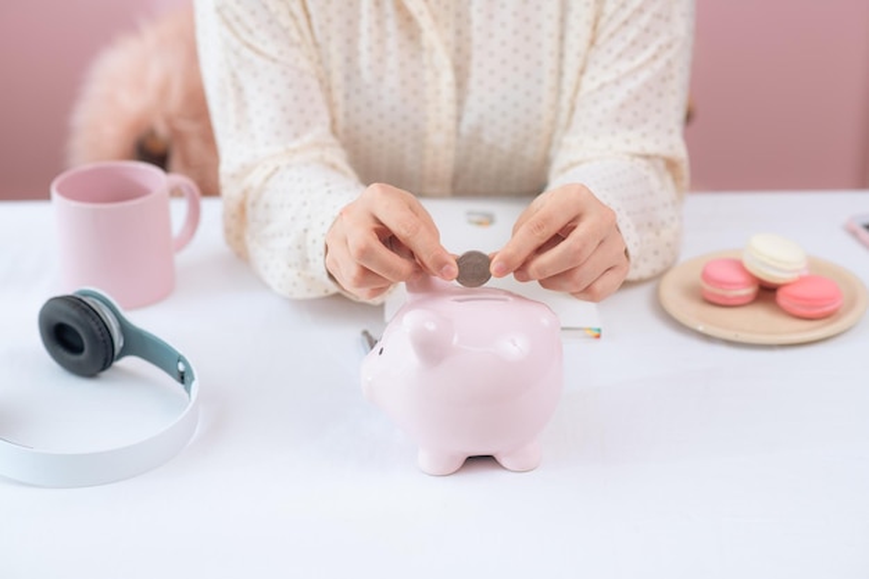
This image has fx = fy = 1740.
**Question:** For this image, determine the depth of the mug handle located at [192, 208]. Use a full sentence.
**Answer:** The mug handle located at [192, 208] has a depth from the camera of 4.4 feet.

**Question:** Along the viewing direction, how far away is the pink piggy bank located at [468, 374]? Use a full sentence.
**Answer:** The camera sees the pink piggy bank located at [468, 374] at a depth of 3.4 feet.

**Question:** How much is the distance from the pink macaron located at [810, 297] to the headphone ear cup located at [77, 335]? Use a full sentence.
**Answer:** Between the pink macaron located at [810, 297] and the headphone ear cup located at [77, 335], the distance is 1.7 feet.

